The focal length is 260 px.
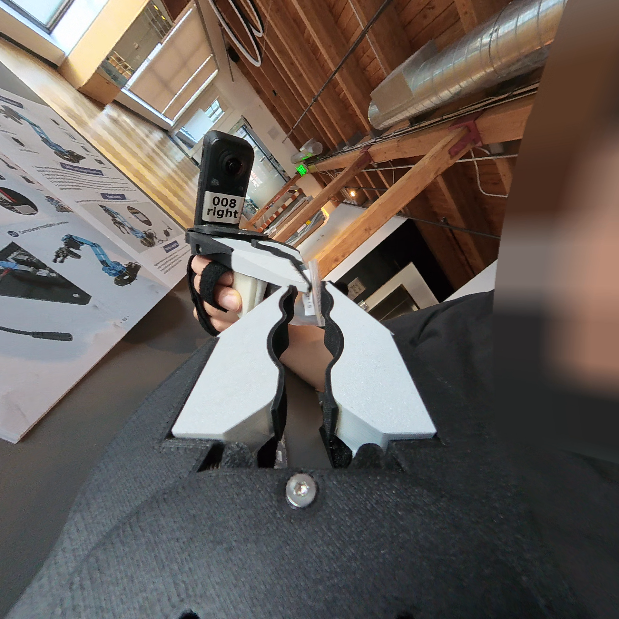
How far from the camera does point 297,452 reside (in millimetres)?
279

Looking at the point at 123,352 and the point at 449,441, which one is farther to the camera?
the point at 123,352

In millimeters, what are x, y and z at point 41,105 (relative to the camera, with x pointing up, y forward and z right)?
(286, 364, -375)

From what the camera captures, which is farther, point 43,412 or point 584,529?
point 584,529

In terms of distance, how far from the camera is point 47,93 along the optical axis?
319.4 cm

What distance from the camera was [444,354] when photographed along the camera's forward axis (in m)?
0.339

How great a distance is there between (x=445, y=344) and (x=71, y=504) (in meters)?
0.376

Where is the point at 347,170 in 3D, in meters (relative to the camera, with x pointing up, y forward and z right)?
(2.321, 4.323, 0.625)

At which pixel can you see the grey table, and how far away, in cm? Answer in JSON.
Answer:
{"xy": [67, 418], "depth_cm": 13.7}

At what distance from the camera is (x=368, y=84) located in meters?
3.928

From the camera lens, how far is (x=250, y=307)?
20.2 cm

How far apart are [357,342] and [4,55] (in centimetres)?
535.2

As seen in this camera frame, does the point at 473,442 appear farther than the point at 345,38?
No

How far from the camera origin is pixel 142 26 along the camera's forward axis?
4.242m

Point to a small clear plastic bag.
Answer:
(309, 301)

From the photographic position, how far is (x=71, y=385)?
0.149 meters

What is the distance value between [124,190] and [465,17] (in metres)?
2.869

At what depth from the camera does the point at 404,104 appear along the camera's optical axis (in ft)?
8.108
